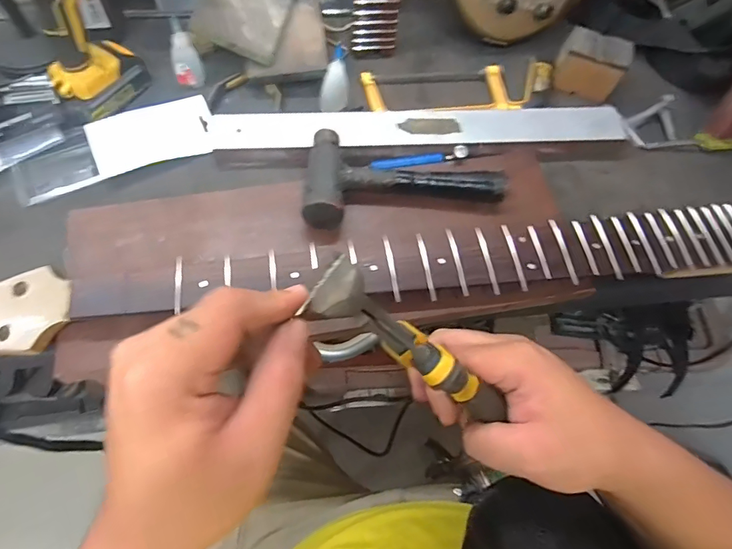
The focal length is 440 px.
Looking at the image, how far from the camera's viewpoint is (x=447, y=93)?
0.61 meters

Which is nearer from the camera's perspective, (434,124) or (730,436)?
(434,124)

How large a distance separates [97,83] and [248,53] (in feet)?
0.57

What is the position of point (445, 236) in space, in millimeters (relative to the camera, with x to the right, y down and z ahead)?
(74, -37, 430)

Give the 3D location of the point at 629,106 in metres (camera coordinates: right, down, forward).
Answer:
(0.359, -0.231, 0.643)

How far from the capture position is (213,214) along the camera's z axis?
43.9 centimetres

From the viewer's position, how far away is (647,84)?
2.054 ft

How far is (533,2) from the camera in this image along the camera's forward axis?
0.59 metres

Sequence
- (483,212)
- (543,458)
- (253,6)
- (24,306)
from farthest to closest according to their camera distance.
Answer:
(253,6) → (483,212) → (24,306) → (543,458)

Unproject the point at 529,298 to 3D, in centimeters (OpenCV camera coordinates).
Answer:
(15.1, 2.2, 42.7)

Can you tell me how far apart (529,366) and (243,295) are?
182 mm

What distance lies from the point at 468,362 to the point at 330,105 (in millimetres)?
371

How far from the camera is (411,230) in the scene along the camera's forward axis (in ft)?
1.41

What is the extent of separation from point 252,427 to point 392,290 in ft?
0.78

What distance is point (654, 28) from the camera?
630 mm

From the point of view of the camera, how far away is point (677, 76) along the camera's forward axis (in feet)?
2.00

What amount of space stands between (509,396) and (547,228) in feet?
0.73

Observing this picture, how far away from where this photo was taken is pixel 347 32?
1.874 ft

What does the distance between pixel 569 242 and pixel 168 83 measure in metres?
0.54

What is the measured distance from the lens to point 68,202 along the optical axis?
426mm

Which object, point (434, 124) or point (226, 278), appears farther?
point (434, 124)

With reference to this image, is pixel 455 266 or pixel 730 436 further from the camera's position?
pixel 730 436

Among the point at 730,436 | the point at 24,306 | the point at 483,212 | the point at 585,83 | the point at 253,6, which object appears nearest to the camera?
the point at 24,306
